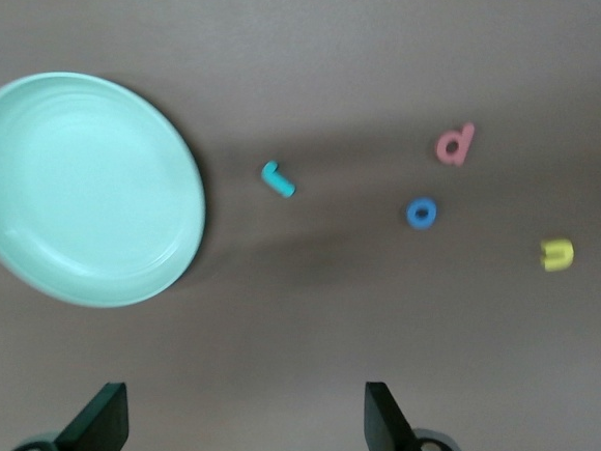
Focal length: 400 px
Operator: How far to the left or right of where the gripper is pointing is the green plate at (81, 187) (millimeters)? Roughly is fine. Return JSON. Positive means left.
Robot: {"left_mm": 154}
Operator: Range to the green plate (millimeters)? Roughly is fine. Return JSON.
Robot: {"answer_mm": 343}
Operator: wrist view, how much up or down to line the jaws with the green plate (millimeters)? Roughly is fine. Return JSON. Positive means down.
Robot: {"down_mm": -91}
